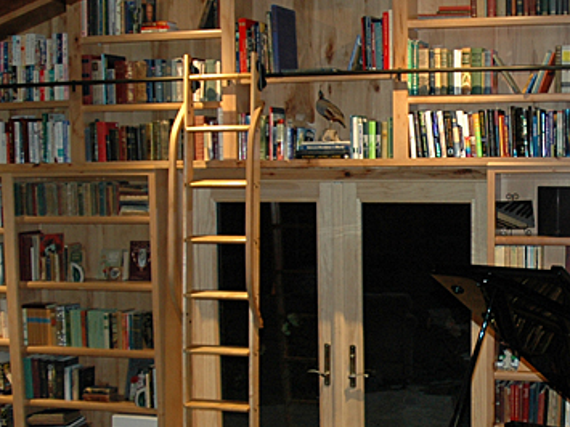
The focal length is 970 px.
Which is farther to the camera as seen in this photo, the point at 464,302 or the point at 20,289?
the point at 20,289

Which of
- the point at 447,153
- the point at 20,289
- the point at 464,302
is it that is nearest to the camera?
the point at 464,302

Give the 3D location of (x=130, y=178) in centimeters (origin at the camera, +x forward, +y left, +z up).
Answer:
(562, 84, 18)

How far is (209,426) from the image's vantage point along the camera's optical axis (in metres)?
5.67

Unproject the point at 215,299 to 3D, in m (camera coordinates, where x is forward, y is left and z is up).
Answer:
(5.36, 0.37, -0.47)

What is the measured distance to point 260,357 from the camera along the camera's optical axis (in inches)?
215

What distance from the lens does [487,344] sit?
4.85 meters

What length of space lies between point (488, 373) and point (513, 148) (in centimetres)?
115

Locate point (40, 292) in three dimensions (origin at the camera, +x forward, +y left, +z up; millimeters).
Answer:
(6134, 1459, -492)

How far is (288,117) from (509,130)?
1.26m

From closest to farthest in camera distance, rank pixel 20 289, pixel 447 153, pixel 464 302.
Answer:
1. pixel 464 302
2. pixel 447 153
3. pixel 20 289

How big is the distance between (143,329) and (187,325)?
63cm

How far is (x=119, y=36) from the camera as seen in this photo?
18.5 feet

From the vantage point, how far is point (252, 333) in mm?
4851

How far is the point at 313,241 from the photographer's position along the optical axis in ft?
17.6

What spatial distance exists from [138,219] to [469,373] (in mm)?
2730

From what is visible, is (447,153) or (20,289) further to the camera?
(20,289)

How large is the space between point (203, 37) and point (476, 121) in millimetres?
1593

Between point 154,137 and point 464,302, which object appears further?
point 154,137

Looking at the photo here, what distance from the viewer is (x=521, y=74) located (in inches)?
196

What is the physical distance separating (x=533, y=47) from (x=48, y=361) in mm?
3265

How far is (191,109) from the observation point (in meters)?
5.13

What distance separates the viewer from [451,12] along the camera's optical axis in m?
5.01
